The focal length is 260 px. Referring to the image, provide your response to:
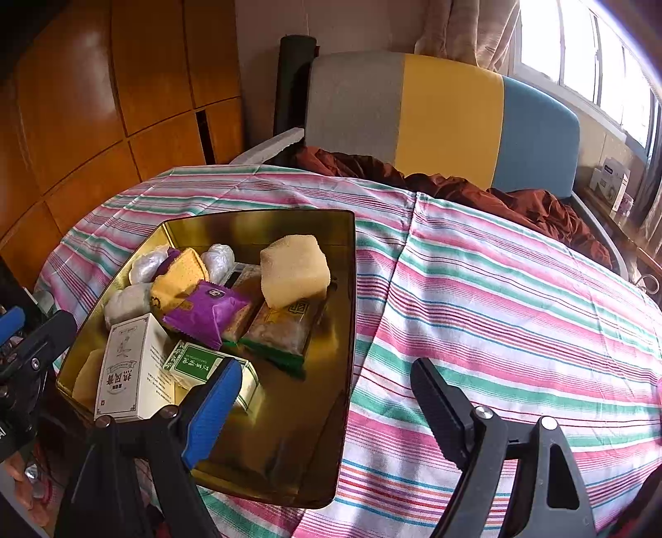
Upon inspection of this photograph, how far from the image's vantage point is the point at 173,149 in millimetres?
822

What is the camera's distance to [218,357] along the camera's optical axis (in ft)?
0.57

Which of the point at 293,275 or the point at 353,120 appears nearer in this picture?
the point at 293,275

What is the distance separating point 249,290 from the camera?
0.806ft

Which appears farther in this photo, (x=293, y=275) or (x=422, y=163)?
(x=422, y=163)

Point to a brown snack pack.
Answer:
(281, 327)

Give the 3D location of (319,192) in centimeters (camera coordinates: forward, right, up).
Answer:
(41.9, -1.0, 16.7)

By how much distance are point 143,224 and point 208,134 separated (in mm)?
819

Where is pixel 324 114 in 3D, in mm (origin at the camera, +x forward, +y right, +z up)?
(825, -4, 685)

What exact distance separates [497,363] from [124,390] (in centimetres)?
31.5

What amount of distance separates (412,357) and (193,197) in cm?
49.5

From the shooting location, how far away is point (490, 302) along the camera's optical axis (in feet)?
0.81

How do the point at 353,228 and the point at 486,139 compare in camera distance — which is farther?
the point at 486,139

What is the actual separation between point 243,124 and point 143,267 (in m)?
1.29

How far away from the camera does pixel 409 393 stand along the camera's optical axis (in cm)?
18.8

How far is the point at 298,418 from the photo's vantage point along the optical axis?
179 millimetres

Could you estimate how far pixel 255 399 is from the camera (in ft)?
0.62

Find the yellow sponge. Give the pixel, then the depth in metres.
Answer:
[294,271], 0.203 metres

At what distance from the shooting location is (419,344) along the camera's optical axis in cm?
21.9
